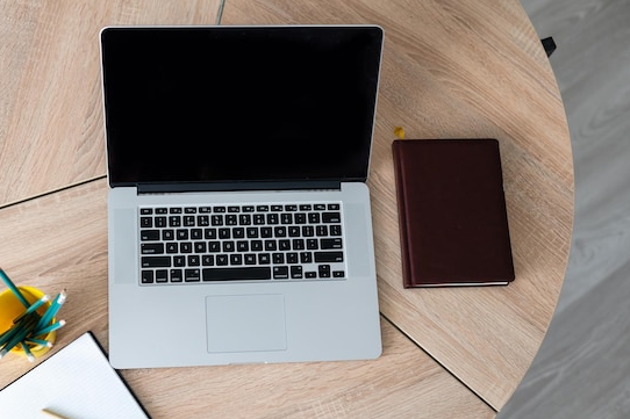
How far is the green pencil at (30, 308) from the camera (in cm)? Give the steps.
Edges: (14, 322), (48, 296)
Real size parallel to the image plane ≈ 6.0 cm
Apparent size = √((48 - 14)² + (322 - 296)²) = 43 px
Focal length ≈ 710 px
Distance from the camera = focal length · real size / apparent size = 710 · 6.0 / 43 = 99.1 cm
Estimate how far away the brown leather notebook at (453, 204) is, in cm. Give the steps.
Edges: (453, 139), (453, 286)
Real size parallel to the image plane ≈ 23.6 cm
Apparent size = 286 - 139 = 147 px
Distance from the camera = focal length · real size / apparent size = 710 · 23.6 / 147 = 114.0 cm
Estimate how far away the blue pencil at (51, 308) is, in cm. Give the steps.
Edges: (65, 291), (39, 329)
Real size parallel to the image plane ≈ 6.6 cm
Apparent size = √((65 - 39)² + (329 - 291)²) = 46 px
Distance from the camera = focal length · real size / apparent size = 710 · 6.6 / 46 = 101.9 cm
